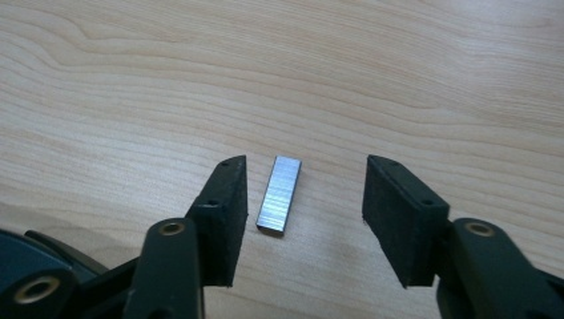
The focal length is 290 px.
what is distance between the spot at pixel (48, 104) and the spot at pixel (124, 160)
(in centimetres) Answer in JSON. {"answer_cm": 6.5}
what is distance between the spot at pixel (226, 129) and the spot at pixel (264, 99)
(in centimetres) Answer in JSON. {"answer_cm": 2.8}
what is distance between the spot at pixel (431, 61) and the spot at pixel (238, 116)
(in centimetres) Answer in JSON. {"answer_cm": 12.2}
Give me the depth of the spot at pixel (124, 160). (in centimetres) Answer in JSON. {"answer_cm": 15.1}
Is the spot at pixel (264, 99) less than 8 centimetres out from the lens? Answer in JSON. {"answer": false}
